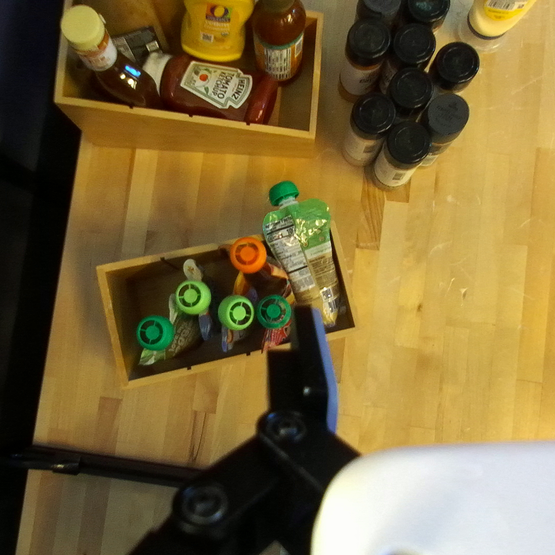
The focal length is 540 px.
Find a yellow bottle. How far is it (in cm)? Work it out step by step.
Pixel: (205, 37)
Endpoints: (181, 30), (244, 30)
Span in pixels = 244 - 181 = 63 px
Real span ≈ 7.0 cm
Distance = focal length * real span / span in pixels = 540 * 7.0 / 63 = 60.0 cm
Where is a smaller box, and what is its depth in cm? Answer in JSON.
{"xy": [140, 295], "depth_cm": 64.5}
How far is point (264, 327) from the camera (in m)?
0.547
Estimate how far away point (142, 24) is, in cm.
58.2
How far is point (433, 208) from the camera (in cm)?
64.5
